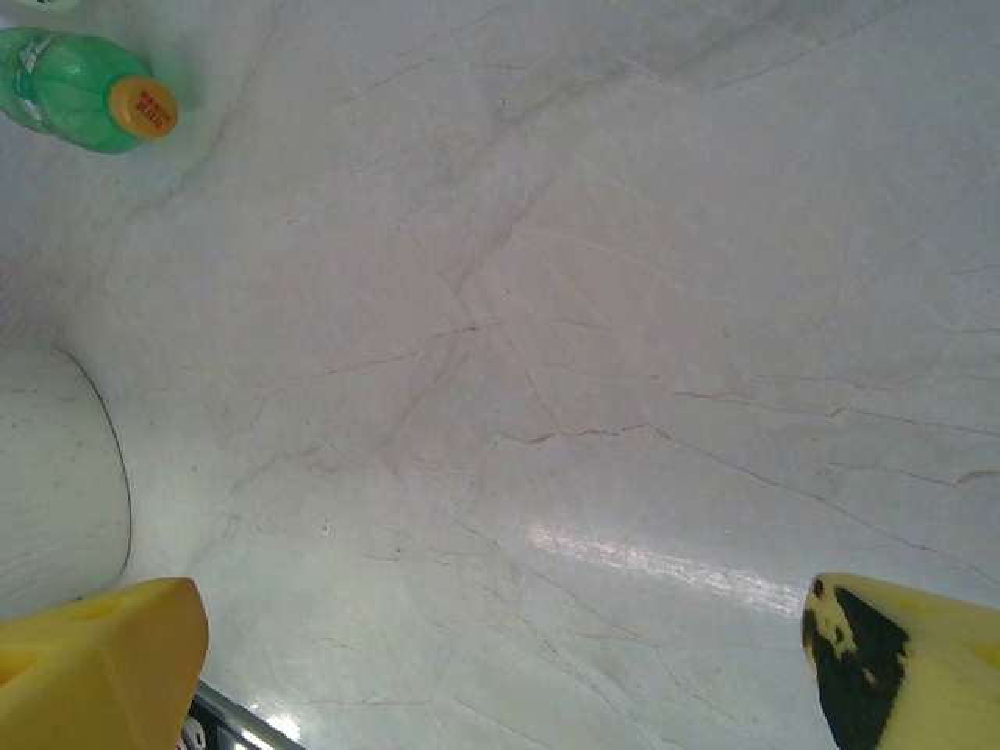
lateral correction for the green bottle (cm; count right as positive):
-22.3
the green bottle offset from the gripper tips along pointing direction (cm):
29.1
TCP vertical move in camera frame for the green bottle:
up
